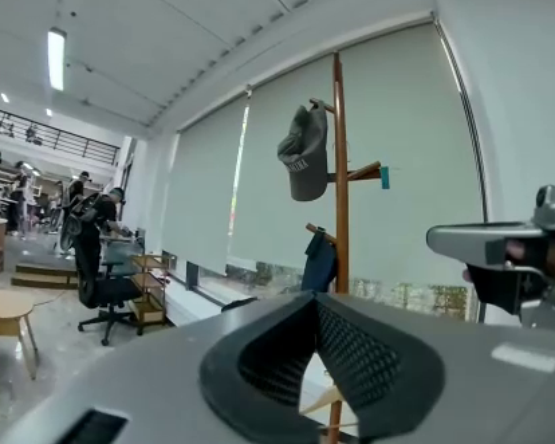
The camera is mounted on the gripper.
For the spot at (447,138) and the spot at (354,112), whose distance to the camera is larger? the spot at (354,112)
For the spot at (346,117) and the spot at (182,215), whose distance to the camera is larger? the spot at (182,215)
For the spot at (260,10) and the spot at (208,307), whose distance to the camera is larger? the spot at (208,307)
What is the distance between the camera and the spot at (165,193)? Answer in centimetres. roughly 302.0 cm
